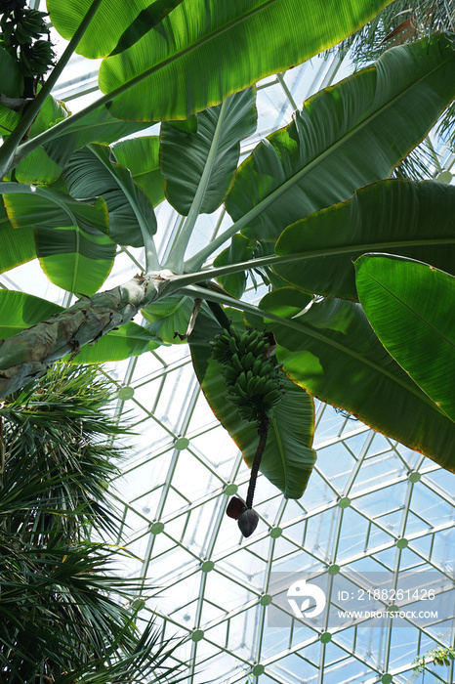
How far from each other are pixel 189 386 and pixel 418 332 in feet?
38.6

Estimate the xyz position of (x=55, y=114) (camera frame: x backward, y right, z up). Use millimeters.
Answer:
(-4395, -1354, 1784)

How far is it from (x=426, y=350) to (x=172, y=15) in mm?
2632

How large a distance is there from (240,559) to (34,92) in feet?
52.1

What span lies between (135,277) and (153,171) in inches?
82.0

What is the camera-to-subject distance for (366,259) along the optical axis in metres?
2.74

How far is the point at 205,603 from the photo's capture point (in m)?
16.5

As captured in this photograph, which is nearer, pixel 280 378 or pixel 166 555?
pixel 280 378

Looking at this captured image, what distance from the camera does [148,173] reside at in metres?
5.42

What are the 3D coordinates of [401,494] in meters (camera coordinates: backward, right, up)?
(-18.17, 5.66, -4.97)

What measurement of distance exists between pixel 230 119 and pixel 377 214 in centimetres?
165

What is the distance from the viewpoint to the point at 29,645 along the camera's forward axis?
444cm

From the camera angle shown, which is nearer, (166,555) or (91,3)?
(91,3)

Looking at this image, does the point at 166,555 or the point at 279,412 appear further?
the point at 166,555

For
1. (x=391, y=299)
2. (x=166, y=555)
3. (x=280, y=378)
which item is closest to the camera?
(x=391, y=299)

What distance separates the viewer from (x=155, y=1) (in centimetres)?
327

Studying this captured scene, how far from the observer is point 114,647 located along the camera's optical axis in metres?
4.52

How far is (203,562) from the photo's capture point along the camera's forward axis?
631 inches

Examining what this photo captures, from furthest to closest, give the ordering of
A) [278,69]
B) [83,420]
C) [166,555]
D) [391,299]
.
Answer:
[166,555]
[83,420]
[278,69]
[391,299]

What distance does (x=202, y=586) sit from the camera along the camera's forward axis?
16203 millimetres

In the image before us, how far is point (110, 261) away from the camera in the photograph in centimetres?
512

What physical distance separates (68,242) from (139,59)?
5.74 feet

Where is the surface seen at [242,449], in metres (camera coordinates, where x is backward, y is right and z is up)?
(-5.49, 0.15, -1.06)
